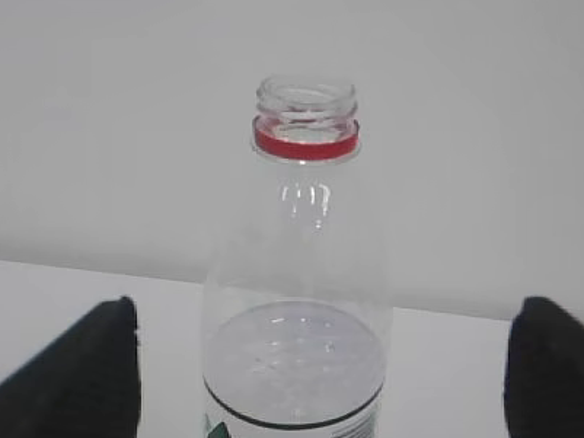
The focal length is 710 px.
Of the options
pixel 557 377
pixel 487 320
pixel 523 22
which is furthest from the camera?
pixel 487 320

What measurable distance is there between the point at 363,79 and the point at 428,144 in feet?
0.194

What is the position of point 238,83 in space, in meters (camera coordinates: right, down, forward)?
(-0.034, -0.086, 0.448)

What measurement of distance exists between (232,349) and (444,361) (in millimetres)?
252

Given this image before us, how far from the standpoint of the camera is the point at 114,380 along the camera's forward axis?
108mm

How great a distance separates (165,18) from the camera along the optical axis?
436 mm

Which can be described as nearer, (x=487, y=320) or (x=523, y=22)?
(x=523, y=22)

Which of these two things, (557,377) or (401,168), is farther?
(401,168)

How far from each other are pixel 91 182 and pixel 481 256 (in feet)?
0.898

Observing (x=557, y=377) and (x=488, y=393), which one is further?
(x=488, y=393)

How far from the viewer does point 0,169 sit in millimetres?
514

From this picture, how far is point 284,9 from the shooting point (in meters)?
0.419

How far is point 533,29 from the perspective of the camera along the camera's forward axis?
39.9 centimetres

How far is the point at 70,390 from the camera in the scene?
9.3 cm

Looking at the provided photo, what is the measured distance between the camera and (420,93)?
430mm

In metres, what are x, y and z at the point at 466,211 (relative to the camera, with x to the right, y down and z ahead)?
(0.114, -0.005, 0.463)

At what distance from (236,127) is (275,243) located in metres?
0.263

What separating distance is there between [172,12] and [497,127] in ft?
0.691

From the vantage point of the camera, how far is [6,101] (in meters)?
0.485

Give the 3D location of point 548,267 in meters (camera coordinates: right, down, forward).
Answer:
(0.171, 0.032, 0.473)

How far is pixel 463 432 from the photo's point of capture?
1.300 ft

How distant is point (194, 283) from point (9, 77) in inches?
7.43

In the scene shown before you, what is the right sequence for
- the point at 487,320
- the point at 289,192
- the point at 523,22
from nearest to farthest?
the point at 289,192 < the point at 523,22 < the point at 487,320
